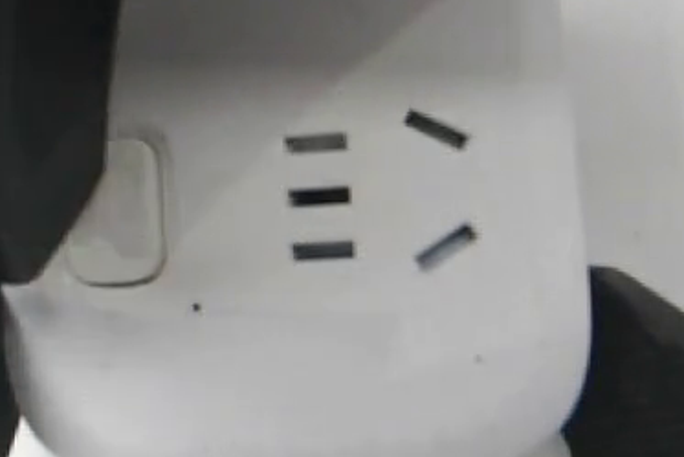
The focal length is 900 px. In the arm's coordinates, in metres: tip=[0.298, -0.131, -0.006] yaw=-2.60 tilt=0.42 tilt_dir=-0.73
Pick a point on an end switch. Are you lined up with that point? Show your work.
End switch: pixel (121, 213)
Spot straight below the gripper: (302, 370)
Error right in the image: about -0.018 m
Error up in the image: about 0.022 m
Image right, in the arm's axes = (cos(yaw), sin(yaw)) = (cos(-2.60), sin(-2.60)) = (-0.857, -0.516)
Image up, in the arm's axes = (-sin(yaw), cos(yaw)) = (0.516, -0.857)
Move = error right * image right + error up * image up = -0.018 * (-0.857, -0.516) + 0.022 * (0.516, -0.857) = (0.027, -0.010) m
New position = tip + move = (0.298, -0.131) + (0.027, -0.010) = (0.325, -0.141) m
Length of the move = sqrt(0.027^2 + (-0.010)^2) = 0.029 m
Lined up (within 0.02 m)? 0.029 >= 0.02, so no
